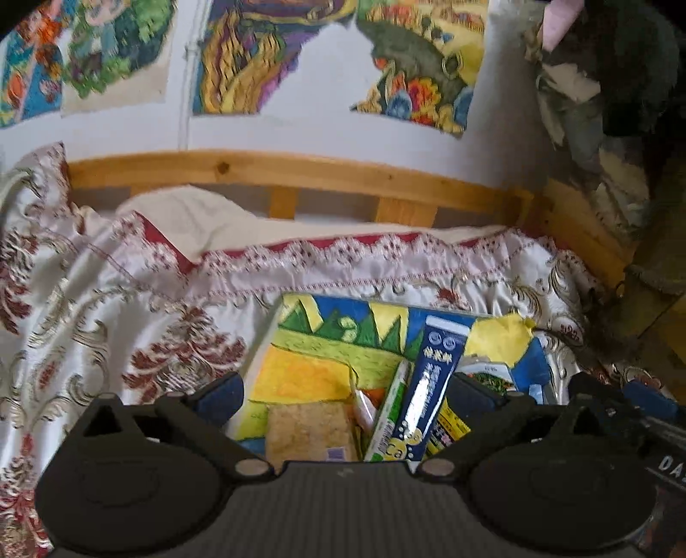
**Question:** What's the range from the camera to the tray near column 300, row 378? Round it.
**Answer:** around 36 cm

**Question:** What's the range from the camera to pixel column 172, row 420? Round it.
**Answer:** around 7 cm

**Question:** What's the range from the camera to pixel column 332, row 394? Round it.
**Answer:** around 35 cm

